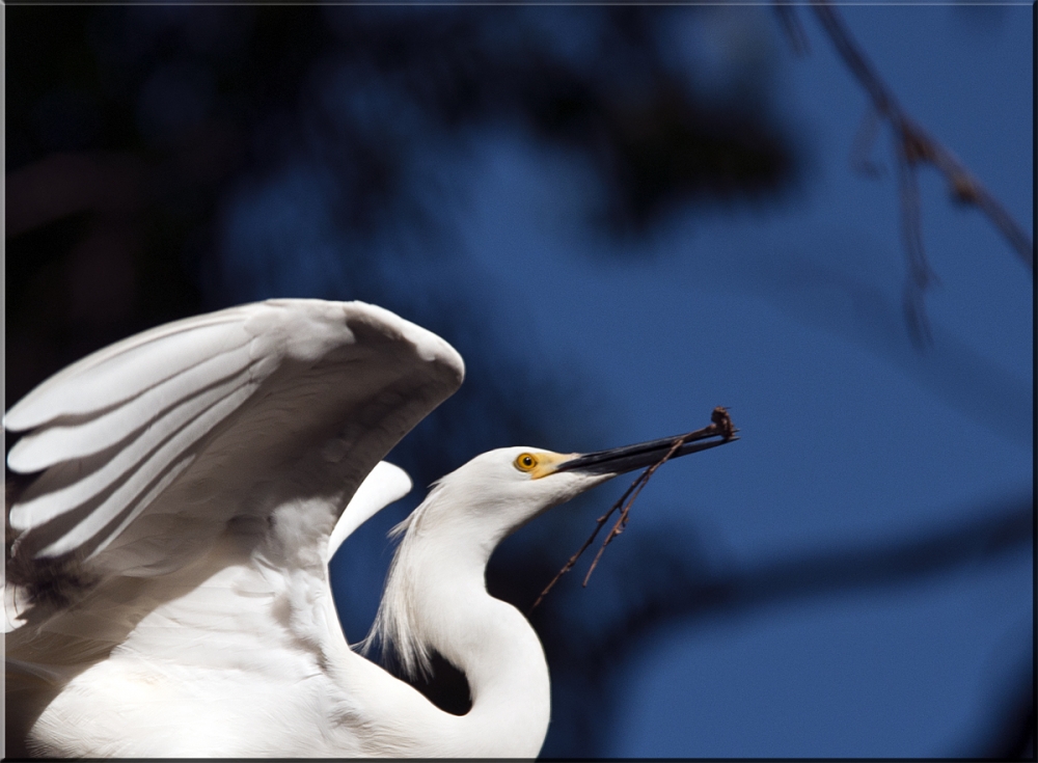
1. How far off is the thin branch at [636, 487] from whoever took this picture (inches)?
about 27.7 inches
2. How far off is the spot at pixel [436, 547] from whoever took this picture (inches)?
about 28.9 inches
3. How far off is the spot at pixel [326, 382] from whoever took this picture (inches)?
about 24.6 inches
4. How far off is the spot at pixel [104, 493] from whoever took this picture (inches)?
about 22.1 inches
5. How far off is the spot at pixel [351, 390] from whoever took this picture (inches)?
about 24.9 inches
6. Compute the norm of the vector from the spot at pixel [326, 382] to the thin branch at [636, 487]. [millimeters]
about 153 millimeters
